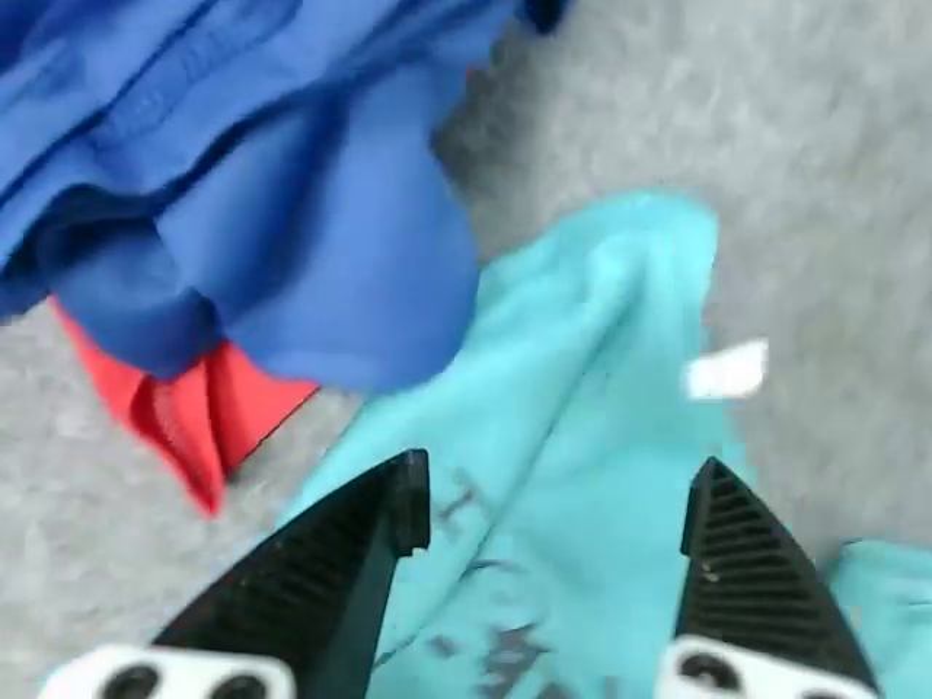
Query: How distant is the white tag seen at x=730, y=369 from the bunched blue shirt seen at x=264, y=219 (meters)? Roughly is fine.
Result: It's about 0.14 m.
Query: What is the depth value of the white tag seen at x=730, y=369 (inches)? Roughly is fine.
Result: It's 8 in away.
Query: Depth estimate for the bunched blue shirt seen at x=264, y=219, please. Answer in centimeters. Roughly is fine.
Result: Approximately 14 cm.
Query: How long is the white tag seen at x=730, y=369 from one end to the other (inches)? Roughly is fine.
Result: Around 1 in, longest side.
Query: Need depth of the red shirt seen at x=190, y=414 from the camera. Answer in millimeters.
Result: I'd say 186 mm.
